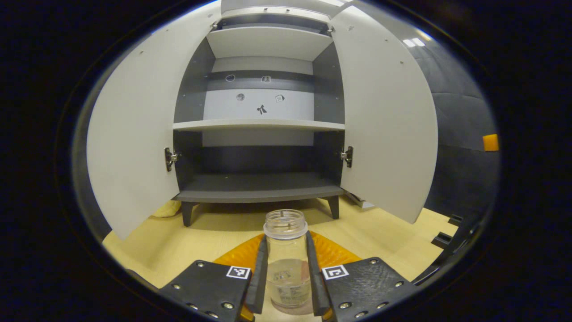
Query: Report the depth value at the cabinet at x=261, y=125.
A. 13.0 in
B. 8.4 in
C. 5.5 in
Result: A.
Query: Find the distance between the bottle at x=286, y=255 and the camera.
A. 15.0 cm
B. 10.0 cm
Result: B.
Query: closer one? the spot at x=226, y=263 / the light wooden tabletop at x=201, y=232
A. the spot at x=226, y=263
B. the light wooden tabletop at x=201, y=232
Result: A.
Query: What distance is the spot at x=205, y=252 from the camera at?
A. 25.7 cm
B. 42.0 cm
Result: A.
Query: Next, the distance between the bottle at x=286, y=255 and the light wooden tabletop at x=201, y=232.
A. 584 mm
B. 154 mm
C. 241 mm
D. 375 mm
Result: D.
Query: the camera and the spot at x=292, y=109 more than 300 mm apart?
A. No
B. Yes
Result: B.
